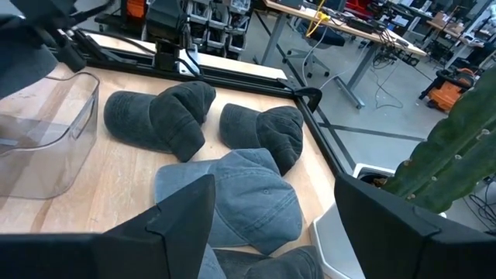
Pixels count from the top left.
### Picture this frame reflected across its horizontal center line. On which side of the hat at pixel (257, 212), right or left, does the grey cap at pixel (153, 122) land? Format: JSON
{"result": "left"}

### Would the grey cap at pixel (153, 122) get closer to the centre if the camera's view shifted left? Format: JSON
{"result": "yes"}

